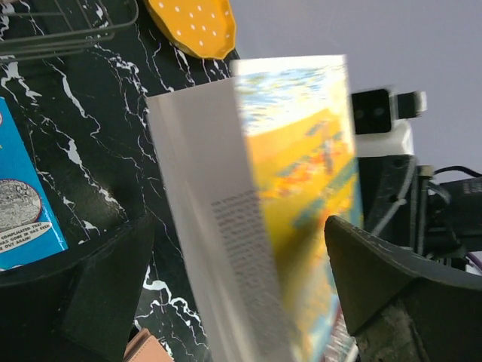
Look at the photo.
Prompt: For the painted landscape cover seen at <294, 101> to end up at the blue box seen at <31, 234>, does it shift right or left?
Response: left

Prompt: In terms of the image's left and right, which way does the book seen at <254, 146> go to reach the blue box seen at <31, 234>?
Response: left

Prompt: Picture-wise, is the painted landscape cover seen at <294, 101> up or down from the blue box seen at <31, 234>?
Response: up

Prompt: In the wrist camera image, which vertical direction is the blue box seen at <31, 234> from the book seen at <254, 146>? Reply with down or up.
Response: down

